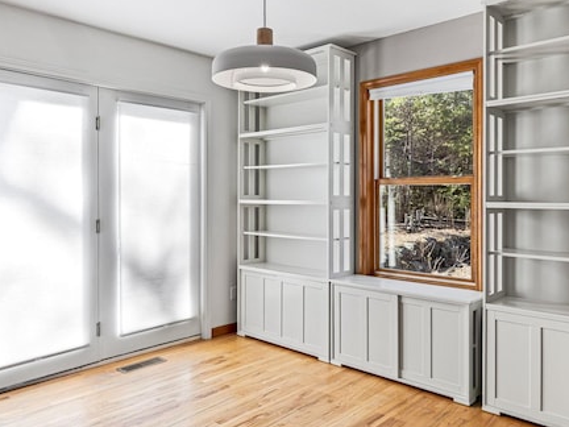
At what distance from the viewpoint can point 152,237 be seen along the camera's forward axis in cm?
417

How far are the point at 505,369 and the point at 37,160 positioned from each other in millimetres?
3390

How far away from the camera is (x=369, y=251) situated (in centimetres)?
411

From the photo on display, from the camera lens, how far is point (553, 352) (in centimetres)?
269

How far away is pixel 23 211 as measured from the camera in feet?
11.2

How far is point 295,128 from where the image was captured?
4.09 m

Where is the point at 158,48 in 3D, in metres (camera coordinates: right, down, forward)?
(-1.08, -1.42, 4.13)

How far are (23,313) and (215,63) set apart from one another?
2.33 m

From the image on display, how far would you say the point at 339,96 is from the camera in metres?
4.03

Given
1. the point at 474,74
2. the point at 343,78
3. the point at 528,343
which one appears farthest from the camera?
the point at 343,78

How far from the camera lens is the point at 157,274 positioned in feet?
13.9

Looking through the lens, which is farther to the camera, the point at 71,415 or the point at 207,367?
the point at 207,367

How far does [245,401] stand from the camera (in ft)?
10.4

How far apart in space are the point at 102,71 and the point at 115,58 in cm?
17

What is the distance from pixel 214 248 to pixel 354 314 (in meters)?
1.55

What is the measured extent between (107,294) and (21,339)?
66cm

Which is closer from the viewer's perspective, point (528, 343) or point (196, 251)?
point (528, 343)

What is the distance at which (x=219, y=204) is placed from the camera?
4.61 m

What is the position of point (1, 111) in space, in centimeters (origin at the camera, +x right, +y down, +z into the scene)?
(-191, -69, 330)

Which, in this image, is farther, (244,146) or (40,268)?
(244,146)

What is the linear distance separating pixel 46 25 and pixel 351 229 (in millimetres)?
2803

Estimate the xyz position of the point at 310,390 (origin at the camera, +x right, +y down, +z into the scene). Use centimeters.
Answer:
(18, 121, 334)

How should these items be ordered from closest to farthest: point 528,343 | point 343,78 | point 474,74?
point 528,343
point 474,74
point 343,78
